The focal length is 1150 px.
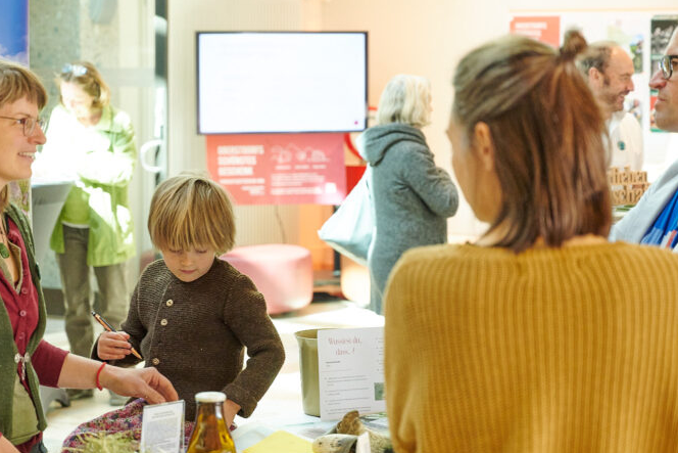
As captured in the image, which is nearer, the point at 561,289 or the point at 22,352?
the point at 561,289

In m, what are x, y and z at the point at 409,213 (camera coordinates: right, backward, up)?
(0.33, -5.40, 0.06)

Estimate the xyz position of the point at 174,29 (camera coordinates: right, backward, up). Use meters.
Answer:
(-1.28, -8.89, 1.53)

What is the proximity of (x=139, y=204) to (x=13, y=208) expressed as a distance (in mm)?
4256

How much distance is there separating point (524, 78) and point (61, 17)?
17.9 feet

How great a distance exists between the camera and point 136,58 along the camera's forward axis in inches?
253

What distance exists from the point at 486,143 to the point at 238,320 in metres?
1.35

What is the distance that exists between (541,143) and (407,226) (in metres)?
4.18

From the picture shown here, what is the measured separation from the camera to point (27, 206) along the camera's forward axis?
4356mm

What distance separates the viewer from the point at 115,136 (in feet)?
18.7

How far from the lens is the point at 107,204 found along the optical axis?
569 centimetres

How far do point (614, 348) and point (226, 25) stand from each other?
27.5ft

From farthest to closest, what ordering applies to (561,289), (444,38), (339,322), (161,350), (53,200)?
(444,38)
(339,322)
(53,200)
(161,350)
(561,289)

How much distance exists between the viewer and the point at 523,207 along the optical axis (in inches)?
48.6

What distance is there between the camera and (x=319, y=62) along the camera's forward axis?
26.8 ft

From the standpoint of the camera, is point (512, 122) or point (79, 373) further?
point (79, 373)

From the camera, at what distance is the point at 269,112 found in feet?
26.5

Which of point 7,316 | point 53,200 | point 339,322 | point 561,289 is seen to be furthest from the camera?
point 339,322

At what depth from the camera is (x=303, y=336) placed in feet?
8.82

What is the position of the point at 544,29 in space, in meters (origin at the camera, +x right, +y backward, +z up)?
(1.85, -10.46, 1.78)

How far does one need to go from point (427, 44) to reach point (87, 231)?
5.66m

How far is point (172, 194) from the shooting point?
2.40 metres

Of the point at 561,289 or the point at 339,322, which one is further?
the point at 339,322
